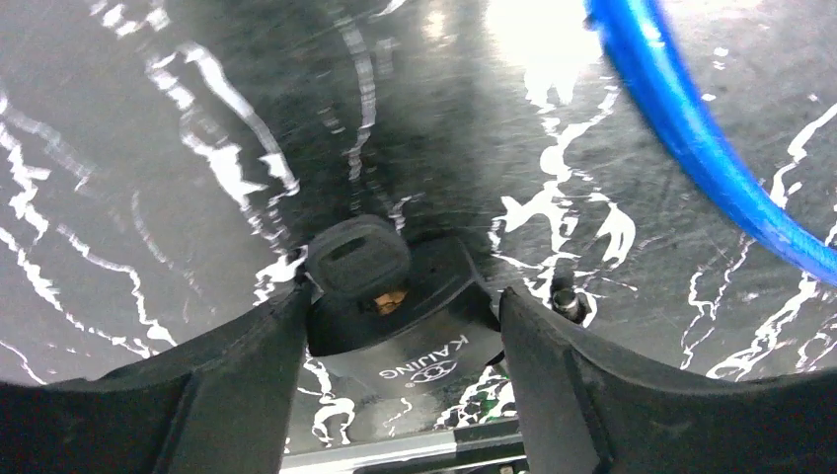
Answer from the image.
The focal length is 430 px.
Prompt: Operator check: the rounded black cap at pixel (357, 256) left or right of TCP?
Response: left

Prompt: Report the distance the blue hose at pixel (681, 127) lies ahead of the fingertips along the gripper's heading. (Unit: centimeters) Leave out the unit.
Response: 1.5

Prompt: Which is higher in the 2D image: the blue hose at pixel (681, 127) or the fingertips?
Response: the blue hose at pixel (681, 127)

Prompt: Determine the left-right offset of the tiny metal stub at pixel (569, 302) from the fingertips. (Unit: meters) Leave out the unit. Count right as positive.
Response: 0.063

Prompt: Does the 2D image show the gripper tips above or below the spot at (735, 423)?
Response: above

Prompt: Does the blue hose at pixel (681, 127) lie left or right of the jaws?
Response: right

